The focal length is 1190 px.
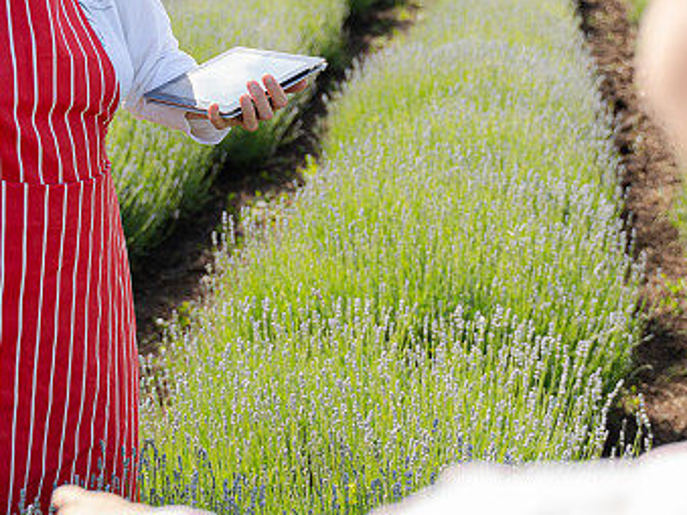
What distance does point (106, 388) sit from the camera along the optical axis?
2.36m

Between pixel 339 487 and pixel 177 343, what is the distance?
131 cm

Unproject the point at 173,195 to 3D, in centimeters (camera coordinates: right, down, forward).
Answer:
(-74, -27, 514)

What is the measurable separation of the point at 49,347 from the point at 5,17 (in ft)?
2.01

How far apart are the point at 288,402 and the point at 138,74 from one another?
2.49 feet

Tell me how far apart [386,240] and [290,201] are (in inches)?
77.3

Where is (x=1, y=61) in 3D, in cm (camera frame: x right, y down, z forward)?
(-60, -34, 205)

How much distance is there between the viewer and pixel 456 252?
3.60m

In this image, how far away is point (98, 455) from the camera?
2368 mm

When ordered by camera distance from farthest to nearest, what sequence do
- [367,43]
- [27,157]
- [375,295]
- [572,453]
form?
[367,43]
[375,295]
[572,453]
[27,157]

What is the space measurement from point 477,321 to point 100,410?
110 centimetres

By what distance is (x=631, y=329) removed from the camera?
3.86 m

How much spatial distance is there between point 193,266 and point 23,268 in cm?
299

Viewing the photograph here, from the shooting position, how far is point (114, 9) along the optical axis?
90.3 inches

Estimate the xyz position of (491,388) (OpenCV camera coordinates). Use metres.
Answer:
(0.34, 0.30, 2.80)

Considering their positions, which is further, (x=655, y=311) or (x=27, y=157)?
(x=655, y=311)

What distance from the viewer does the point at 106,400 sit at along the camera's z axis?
236cm

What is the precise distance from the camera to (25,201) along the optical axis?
2140 mm

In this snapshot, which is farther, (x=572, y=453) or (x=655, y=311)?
(x=655, y=311)

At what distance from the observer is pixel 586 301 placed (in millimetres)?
3618

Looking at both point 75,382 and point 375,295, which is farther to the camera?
point 375,295

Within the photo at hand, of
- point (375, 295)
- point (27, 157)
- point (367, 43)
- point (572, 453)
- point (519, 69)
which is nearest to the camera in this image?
point (27, 157)

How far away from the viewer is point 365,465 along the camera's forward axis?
7.59 feet
